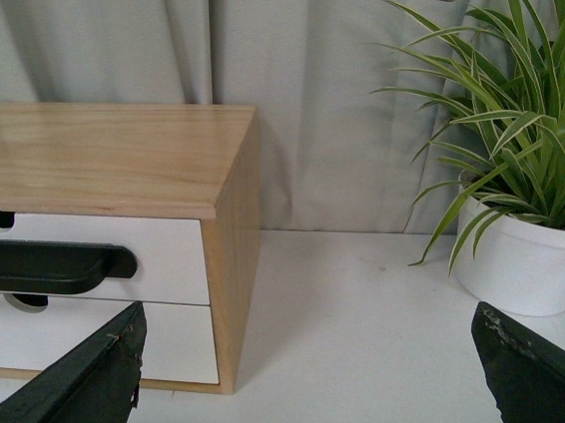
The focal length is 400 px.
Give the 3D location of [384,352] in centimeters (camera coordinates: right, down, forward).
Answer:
(11.1, 15.4, 43.1)

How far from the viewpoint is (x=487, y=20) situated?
0.428 metres

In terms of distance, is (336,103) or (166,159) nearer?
(166,159)

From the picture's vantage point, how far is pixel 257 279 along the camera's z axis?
0.535 metres

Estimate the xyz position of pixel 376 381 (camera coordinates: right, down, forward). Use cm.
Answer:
(9.5, 17.2, 39.9)

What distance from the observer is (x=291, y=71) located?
493mm

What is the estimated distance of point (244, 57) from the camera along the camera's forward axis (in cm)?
48.4

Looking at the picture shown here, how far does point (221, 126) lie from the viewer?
1.406 ft

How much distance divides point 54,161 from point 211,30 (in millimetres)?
243

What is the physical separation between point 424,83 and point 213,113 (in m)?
0.263

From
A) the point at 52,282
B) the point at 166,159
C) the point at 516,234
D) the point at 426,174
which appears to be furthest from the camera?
the point at 426,174

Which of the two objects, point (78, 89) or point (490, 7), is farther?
point (78, 89)

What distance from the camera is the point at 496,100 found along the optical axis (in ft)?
1.432

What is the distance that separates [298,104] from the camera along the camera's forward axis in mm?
515

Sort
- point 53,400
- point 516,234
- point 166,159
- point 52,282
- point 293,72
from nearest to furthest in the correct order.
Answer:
point 53,400, point 52,282, point 166,159, point 516,234, point 293,72

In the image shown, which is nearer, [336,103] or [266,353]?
[266,353]

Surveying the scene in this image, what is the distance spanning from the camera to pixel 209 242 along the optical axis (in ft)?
0.934

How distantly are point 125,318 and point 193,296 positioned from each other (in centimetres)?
22.8

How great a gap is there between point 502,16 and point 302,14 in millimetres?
211

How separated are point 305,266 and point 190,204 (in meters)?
0.314

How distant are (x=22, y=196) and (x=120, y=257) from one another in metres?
0.083

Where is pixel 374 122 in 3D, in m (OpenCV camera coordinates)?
(0.121, -0.118, 0.532)

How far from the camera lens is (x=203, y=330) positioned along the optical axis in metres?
0.332
